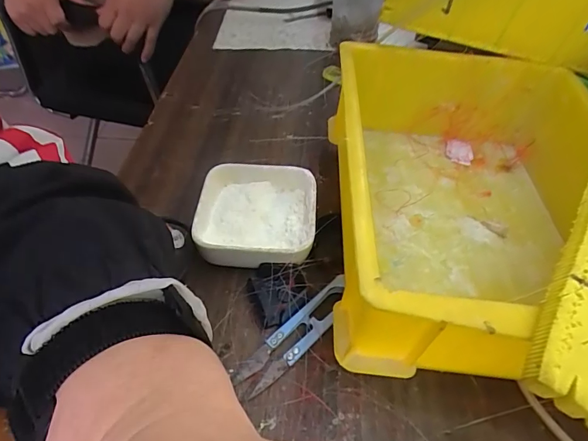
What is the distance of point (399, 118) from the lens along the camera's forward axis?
0.368 meters

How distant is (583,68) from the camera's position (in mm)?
351

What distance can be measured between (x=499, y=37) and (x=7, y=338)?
38.1 cm

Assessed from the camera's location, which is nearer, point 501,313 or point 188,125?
point 501,313

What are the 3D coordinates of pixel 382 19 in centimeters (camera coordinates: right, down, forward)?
(7.2, -16.7, 35.5)

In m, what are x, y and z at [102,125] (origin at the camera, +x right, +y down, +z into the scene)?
(-0.431, -0.213, 0.920)

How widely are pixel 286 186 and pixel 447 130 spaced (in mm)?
154

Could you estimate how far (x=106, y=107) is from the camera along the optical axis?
2.822 feet

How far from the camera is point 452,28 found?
1.128 ft

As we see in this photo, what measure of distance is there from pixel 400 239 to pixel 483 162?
125mm

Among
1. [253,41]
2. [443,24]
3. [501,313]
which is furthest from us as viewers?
[253,41]

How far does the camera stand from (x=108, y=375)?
13.7 centimetres

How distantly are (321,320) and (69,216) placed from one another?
6.15 inches

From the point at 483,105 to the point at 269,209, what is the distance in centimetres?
19.6

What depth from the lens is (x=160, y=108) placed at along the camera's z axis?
0.433 m

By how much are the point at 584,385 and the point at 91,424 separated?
162mm

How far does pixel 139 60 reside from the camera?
27.48 inches

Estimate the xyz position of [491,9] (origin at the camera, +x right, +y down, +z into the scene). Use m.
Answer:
(0.149, -0.161, 0.332)

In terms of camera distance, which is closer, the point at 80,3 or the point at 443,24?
the point at 443,24

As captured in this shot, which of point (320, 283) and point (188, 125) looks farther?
point (188, 125)

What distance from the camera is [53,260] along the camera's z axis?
0.576 feet

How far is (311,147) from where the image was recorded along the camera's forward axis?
15.54 inches

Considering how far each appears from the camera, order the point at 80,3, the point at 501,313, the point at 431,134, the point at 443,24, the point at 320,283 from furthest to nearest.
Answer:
the point at 80,3
the point at 431,134
the point at 443,24
the point at 320,283
the point at 501,313
